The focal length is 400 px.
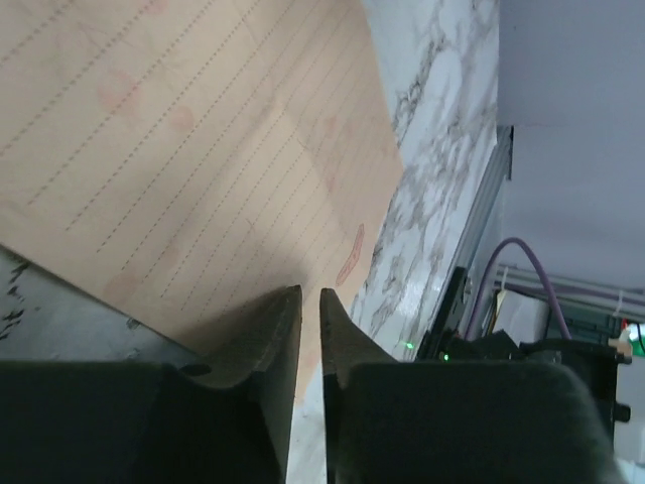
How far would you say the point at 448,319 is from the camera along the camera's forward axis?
0.391m

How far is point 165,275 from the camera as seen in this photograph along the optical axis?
0.101m

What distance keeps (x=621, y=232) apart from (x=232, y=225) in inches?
23.69

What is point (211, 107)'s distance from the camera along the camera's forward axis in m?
0.102

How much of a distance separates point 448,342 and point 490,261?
236 mm

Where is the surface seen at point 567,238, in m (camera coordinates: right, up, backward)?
(0.360, 0.013, -0.583)

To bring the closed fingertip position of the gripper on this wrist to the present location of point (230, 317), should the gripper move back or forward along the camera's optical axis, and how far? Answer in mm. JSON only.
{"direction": "back", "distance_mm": 24}

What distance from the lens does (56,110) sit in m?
0.072

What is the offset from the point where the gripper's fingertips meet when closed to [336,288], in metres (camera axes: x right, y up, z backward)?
(0.011, -0.001, -0.036)

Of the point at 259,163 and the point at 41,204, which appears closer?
the point at 41,204

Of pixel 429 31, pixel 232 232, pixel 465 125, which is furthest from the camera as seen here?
pixel 465 125

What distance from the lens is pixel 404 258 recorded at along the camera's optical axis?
0.262 m

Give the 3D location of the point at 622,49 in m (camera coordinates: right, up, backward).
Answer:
(0.282, 0.188, -0.373)

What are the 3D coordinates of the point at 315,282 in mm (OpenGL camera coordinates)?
(-4, -15, -168)

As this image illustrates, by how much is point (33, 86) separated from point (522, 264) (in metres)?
0.712

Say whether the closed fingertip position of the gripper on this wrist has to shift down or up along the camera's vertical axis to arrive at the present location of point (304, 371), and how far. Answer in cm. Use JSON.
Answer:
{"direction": "down", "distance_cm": 3.6}

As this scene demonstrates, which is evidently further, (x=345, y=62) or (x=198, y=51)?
(x=345, y=62)

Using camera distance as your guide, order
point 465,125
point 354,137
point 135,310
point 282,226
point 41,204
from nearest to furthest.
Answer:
point 41,204
point 135,310
point 282,226
point 354,137
point 465,125

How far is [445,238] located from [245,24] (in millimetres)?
278

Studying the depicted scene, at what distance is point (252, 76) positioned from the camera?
113 millimetres

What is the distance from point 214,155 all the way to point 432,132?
19.3cm

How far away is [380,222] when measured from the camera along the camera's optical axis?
216 millimetres

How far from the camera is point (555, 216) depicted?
565mm

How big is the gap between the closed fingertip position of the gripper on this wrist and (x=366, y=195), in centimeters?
6.8

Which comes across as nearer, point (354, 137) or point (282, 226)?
point (282, 226)

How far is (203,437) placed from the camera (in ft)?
0.164
